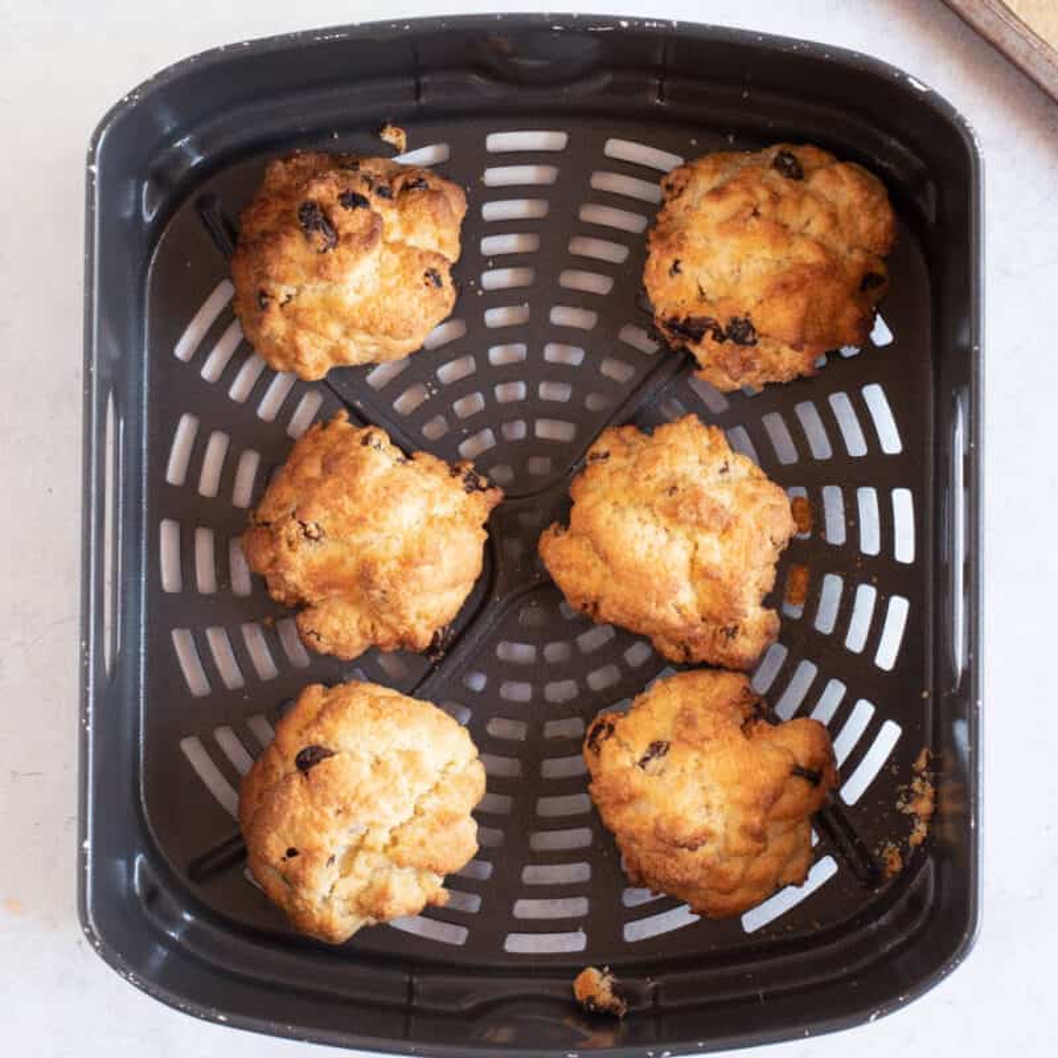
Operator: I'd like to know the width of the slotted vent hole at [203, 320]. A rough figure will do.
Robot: 5 mm
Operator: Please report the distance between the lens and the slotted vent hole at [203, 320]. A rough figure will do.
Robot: 554 mm
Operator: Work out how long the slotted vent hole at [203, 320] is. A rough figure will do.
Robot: 25 mm
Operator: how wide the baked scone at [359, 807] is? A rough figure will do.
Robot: 66 mm
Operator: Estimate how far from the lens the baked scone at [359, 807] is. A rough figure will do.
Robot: 522 mm
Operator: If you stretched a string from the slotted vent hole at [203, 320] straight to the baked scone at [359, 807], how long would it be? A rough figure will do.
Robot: 139 mm
